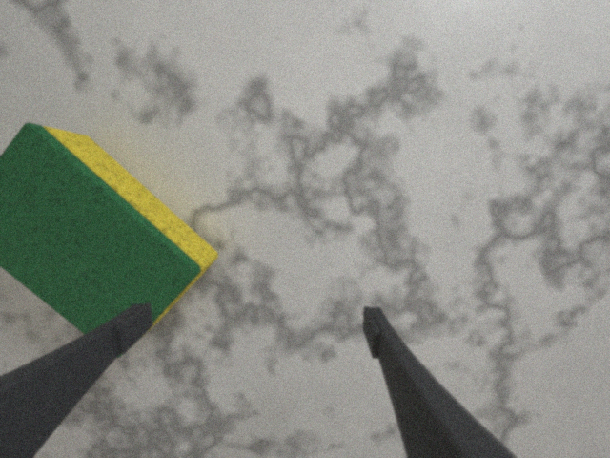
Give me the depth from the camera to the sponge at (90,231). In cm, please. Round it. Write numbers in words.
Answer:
Twelve centimetres.
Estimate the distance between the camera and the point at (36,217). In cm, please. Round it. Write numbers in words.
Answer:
Twelve centimetres.
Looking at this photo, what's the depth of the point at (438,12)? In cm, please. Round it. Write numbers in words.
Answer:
Thirteen centimetres.
